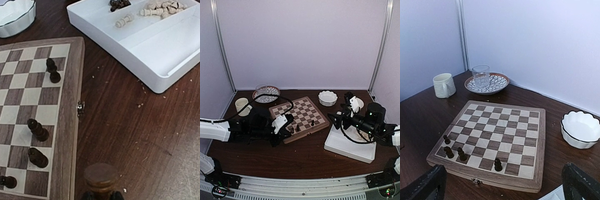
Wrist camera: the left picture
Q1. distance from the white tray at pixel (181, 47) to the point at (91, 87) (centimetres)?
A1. about 19.5 centimeters

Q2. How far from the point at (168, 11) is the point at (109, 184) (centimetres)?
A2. about 42.4 centimeters

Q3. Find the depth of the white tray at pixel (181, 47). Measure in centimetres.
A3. about 32.0 centimeters

